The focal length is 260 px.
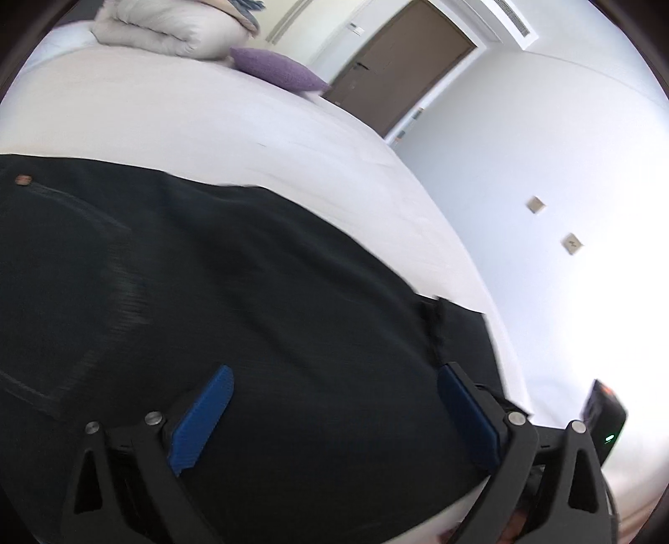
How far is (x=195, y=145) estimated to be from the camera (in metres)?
0.24

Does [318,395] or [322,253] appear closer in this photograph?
[318,395]

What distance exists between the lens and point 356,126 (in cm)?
102.0

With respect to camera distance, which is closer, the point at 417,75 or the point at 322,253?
the point at 322,253

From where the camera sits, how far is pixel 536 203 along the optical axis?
1.12 metres

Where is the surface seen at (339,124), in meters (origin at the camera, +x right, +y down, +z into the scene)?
(0.012, -0.614, 0.815)

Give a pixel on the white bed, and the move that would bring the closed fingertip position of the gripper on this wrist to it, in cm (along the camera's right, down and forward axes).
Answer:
(209,121), offset (-19.3, -29.2, 16.6)

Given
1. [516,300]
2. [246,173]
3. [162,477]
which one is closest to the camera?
[162,477]

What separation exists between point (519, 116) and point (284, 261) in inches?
91.16

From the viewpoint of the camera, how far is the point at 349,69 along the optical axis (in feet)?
7.08

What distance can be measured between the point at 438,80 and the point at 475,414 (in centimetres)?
361.1

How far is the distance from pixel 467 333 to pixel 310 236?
22.7cm

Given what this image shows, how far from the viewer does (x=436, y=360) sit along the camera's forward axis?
0.23m

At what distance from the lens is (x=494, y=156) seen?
1468 millimetres

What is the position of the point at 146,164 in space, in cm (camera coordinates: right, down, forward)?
(-18.6, -12.3, 17.8)

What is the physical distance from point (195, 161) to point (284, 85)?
0.92 metres

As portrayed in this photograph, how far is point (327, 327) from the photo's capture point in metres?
0.17

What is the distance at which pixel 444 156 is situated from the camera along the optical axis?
1.97 m
